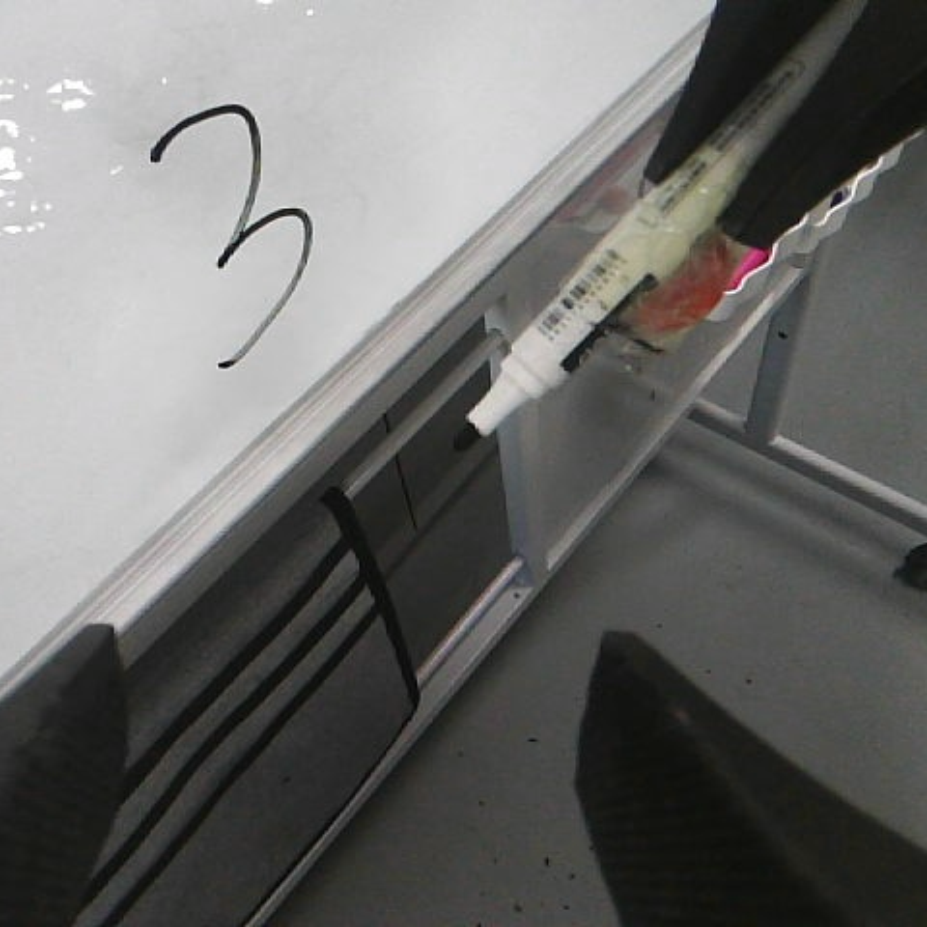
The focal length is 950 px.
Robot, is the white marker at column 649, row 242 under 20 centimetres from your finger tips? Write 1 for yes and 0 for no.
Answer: 1
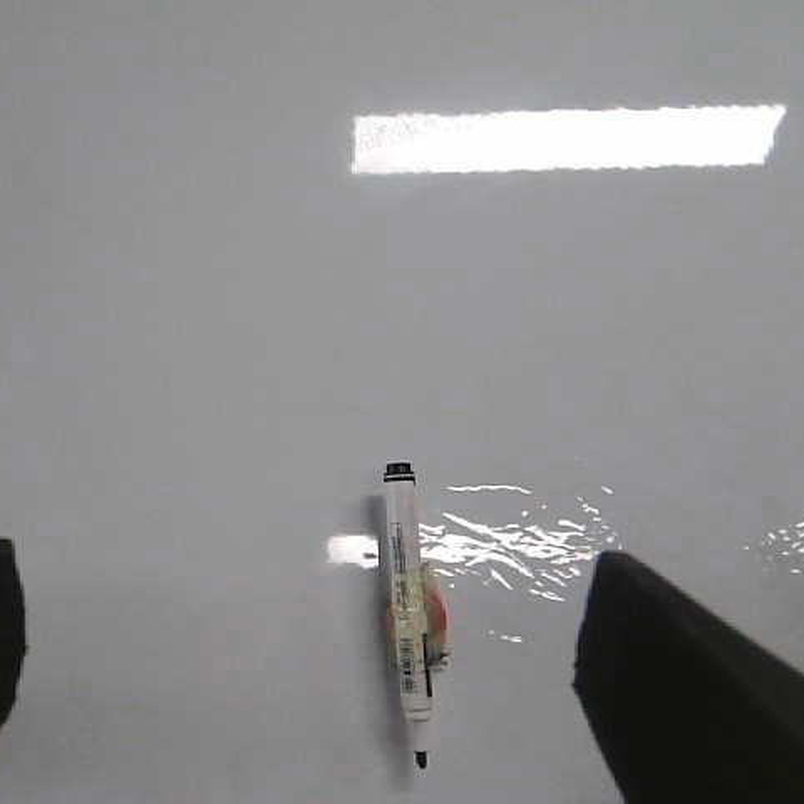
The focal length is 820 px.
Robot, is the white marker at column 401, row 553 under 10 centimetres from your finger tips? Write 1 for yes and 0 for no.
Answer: 0
